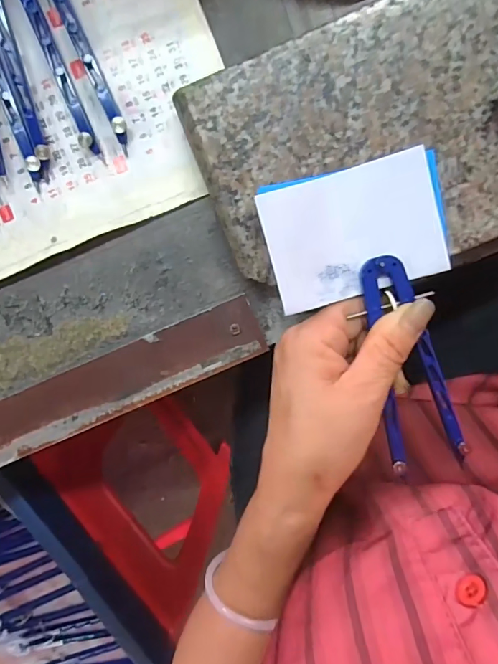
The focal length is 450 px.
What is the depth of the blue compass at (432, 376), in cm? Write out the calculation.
Edges: (364, 264), (406, 466)
Physical size ≈ 11.1 cm
Size in pixels = √((406 − 364)² + (466 − 264)²) = 206 px
Distance from the camera = focal length × physical size ÷ size in pixels = 450 × 11.1 ÷ 206 = 24.2 cm
